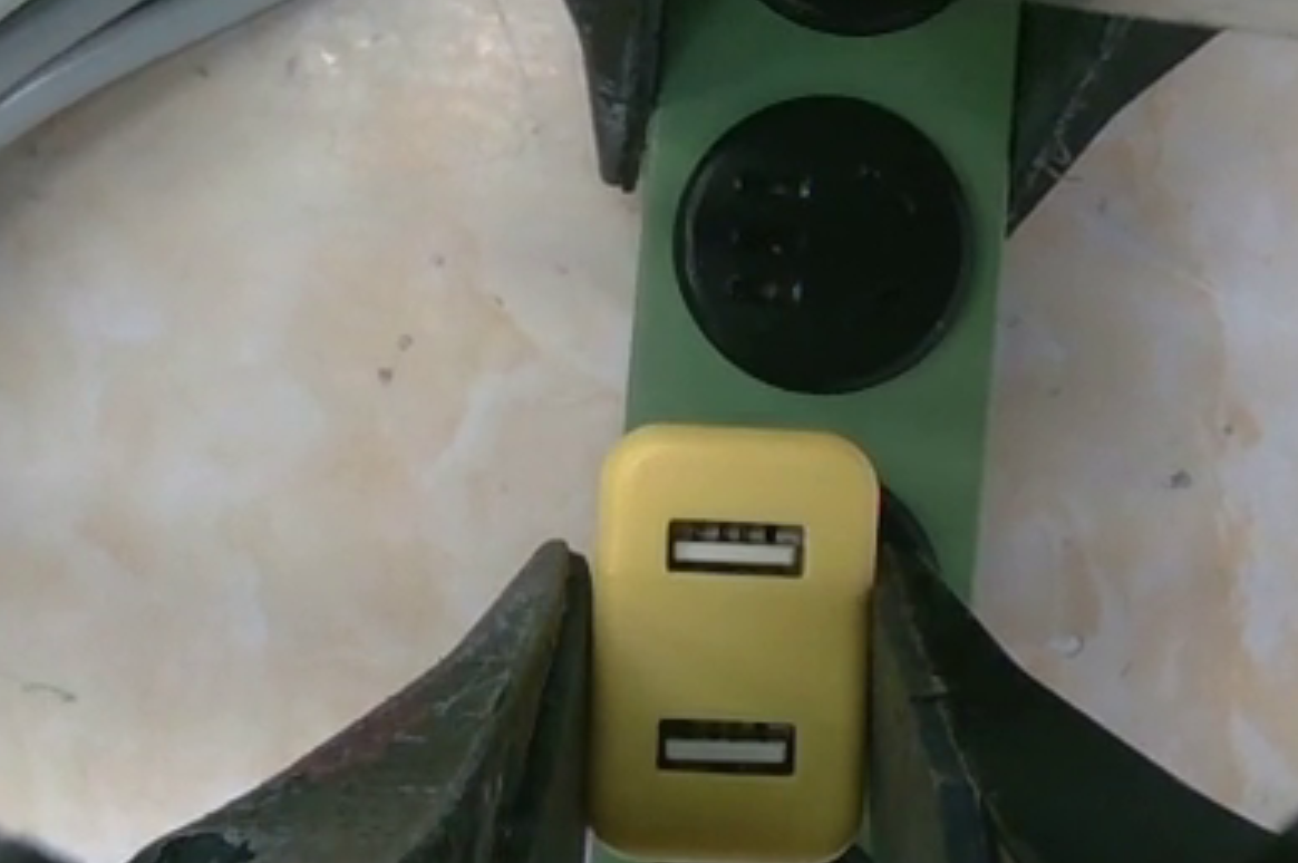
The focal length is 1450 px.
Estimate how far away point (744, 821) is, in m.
0.132
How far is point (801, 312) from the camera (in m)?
0.176
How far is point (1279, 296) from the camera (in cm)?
21.9
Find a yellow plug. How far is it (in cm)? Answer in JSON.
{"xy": [737, 513], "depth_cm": 13.1}
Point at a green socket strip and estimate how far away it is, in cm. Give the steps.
Location: (747, 61)
Endpoints: (642, 258), (995, 290)
Size in the image = sqrt((995 - 642)^2 + (290 - 258)^2) = 354 px
Real size ≈ 4.4 cm
Depth = focal length * real size / size in the image = 1450 * 4.4 / 354 = 18.0 cm
